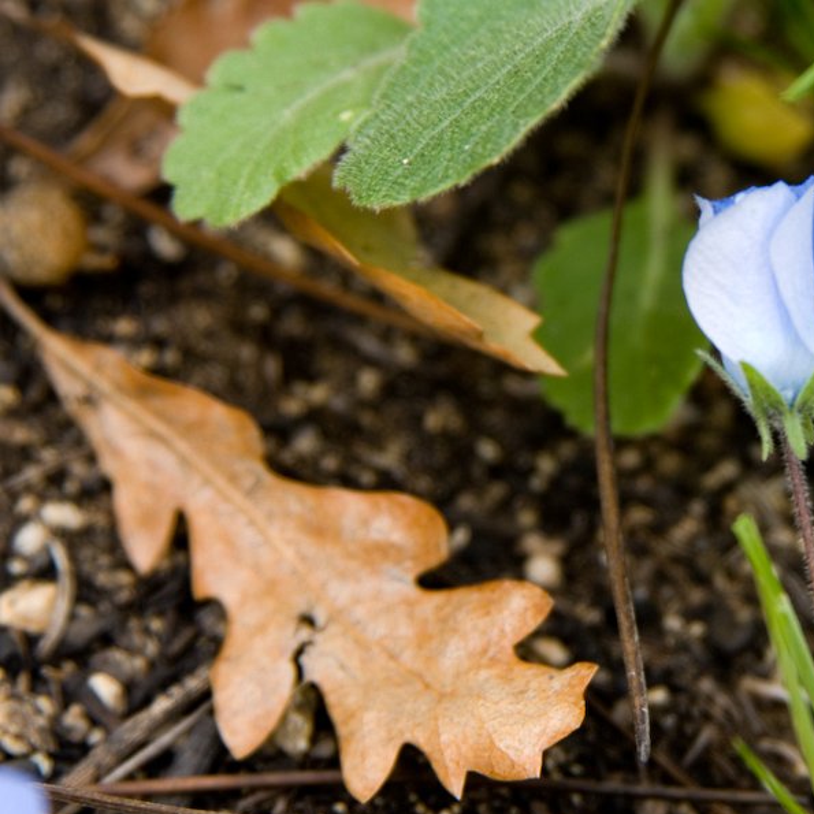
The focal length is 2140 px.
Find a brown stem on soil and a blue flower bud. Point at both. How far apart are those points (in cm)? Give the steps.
Brown stem on soil: pixel (476, 781), depth ≈ 22.0 cm
Blue flower bud: pixel (775, 297), depth ≈ 20.3 cm
Difference across the image ≈ 5.7 cm
Depth difference = 22.0 − 20.3 = 1.7 cm
Straight-line distance = √(difference across the image² + depth difference²) = √(5.7² + 1.7²) = 5.9 cm
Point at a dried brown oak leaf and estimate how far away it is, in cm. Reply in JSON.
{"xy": [318, 587], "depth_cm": 22.9}
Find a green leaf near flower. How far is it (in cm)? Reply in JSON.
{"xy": [634, 316], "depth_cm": 26.4}
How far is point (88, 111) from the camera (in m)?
0.28
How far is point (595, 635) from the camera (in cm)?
23.9
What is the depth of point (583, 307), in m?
0.26
